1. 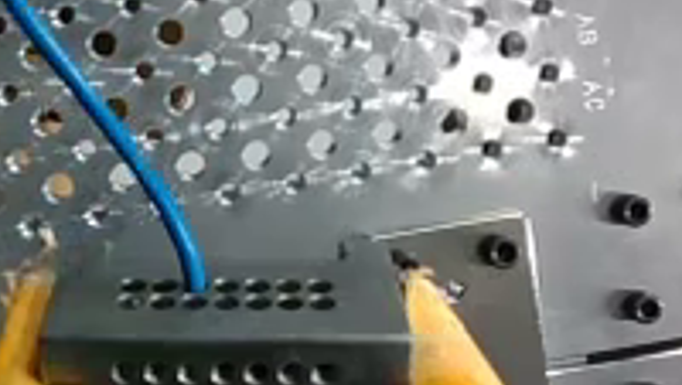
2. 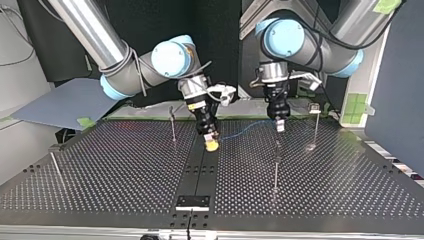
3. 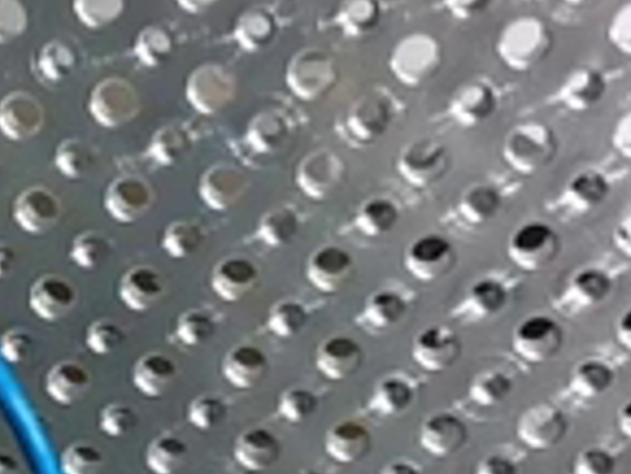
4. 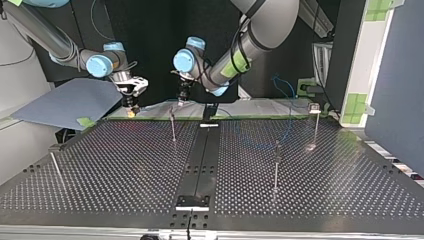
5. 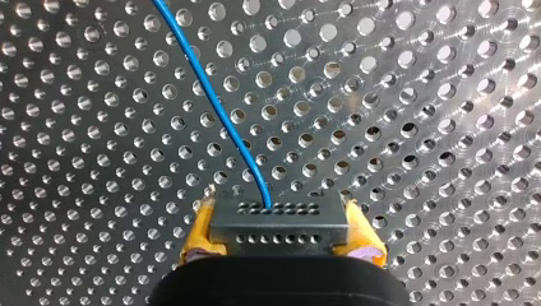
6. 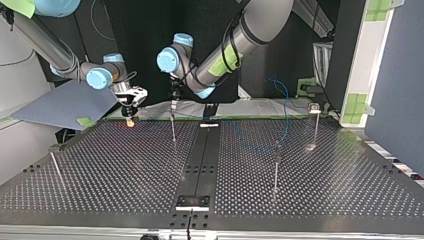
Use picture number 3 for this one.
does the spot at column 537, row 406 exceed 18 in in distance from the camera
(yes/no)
No.
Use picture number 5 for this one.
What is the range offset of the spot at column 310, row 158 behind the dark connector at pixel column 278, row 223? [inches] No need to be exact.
5 in.
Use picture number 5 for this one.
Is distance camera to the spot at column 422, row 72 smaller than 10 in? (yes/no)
Yes.
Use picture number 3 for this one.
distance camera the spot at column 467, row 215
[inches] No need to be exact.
11 in.
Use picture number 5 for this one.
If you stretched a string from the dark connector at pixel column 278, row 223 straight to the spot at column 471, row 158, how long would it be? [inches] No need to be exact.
6 in.
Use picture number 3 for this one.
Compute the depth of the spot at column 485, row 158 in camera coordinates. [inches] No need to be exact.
11 in.
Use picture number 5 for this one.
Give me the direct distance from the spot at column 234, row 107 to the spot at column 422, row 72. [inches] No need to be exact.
4 in.
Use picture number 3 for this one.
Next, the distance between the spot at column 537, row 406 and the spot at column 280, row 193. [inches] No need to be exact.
3 in.
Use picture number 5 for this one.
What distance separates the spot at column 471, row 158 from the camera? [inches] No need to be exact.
9 in.
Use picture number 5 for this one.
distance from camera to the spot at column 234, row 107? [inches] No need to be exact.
9 in.
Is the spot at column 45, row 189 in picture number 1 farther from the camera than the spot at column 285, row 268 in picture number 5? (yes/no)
Yes.
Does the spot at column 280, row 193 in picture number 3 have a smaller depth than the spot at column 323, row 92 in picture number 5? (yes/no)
No.
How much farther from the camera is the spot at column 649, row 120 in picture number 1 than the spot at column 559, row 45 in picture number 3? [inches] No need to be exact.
2 in.
